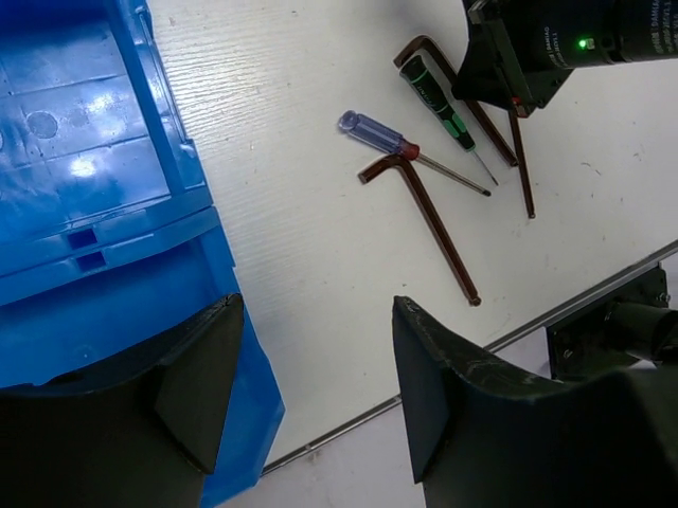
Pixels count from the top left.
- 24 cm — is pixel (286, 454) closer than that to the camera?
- No
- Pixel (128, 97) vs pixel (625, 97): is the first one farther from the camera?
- No
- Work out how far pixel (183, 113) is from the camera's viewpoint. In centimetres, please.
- 29 cm
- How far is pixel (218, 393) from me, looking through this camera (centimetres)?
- 12 cm
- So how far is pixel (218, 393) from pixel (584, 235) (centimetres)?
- 48 cm
